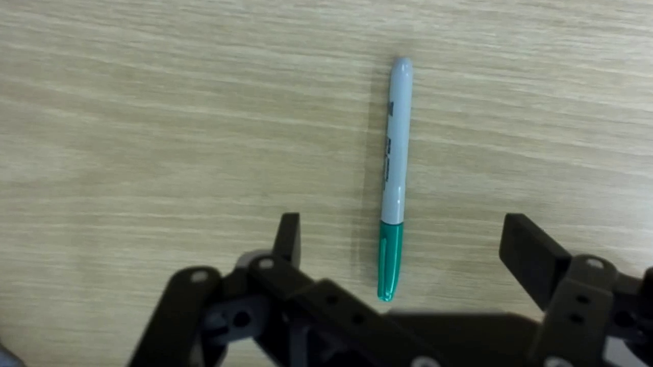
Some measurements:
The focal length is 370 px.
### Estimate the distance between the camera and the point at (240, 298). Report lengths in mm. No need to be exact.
111 mm

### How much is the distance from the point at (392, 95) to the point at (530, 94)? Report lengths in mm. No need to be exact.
72 mm

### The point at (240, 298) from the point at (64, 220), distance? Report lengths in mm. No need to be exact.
157 mm

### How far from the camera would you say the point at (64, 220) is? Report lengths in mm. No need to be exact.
210 mm

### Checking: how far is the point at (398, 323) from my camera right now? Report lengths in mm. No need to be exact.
84 mm

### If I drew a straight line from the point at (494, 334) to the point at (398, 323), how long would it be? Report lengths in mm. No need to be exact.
24 mm

